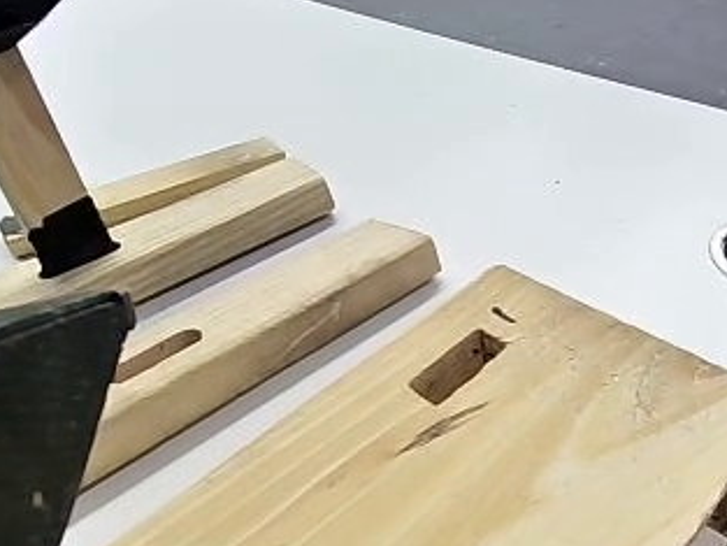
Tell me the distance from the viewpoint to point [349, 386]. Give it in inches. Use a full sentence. Measured from the camera, point [349, 386] is 9 inches away.
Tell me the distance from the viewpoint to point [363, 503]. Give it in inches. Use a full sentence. Measured from the camera, point [363, 503] is 7 inches away.
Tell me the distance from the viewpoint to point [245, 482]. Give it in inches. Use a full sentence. Measured from the camera, point [245, 482] is 8 inches away.
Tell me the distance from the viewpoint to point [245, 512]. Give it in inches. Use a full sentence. Measured from the camera, point [245, 512] is 7 inches away.
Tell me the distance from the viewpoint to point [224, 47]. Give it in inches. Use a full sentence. Measured from the camera, point [224, 47] is 22 inches away.
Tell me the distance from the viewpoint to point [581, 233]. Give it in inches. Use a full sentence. Measured from the camera, point [581, 233] is 12 inches away.
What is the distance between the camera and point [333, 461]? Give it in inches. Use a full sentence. The camera sees point [333, 461] at a depth of 8 inches.
